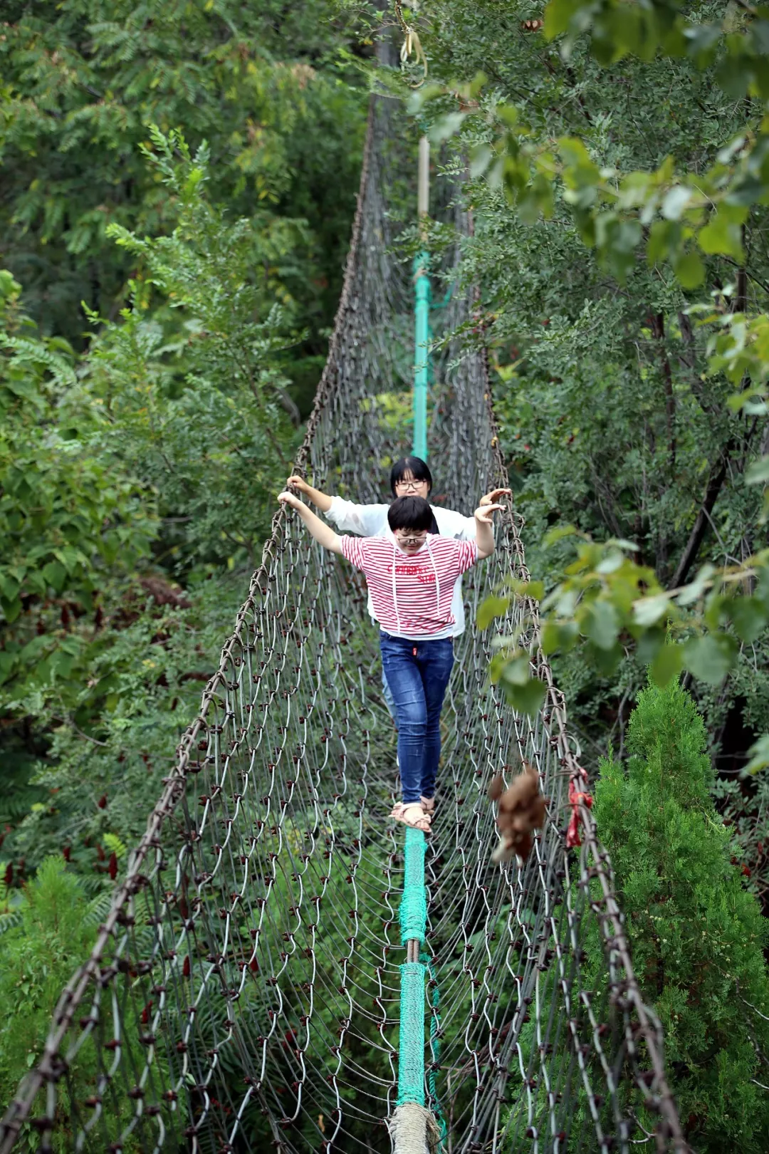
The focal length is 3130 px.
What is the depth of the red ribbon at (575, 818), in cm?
1288.3
